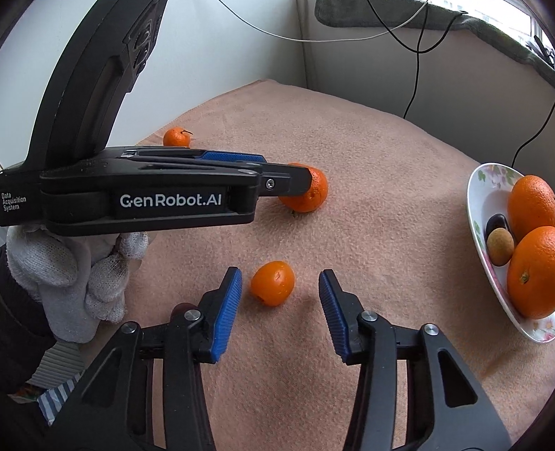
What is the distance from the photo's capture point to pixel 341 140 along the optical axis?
0.703 feet

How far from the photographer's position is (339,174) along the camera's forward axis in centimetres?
18.8

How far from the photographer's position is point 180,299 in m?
0.138

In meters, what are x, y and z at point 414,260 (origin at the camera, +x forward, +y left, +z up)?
(0.132, -0.097, -0.025)

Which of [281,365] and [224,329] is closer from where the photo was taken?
[224,329]

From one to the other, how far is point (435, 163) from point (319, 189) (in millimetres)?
146

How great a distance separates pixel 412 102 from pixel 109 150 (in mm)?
440

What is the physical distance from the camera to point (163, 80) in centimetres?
24.5

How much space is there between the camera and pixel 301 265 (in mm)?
145

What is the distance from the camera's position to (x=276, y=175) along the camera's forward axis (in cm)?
11.0

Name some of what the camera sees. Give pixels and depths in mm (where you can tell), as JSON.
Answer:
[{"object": "white oval floral-rimmed bowl", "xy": [483, 207]}, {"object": "dark purple fruit", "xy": [496, 221]}, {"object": "small smooth orange mandarin", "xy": [272, 283], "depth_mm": 119}, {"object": "small tan round fruit", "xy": [500, 250]}]

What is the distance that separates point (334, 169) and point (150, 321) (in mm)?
201

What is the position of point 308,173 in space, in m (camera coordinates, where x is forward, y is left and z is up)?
(0.131, -0.019, 0.032)

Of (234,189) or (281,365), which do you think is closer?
(234,189)

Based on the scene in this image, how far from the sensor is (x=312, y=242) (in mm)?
153

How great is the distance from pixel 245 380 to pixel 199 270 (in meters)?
0.084

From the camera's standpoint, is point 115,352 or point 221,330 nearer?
point 115,352

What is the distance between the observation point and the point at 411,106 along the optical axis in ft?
0.992
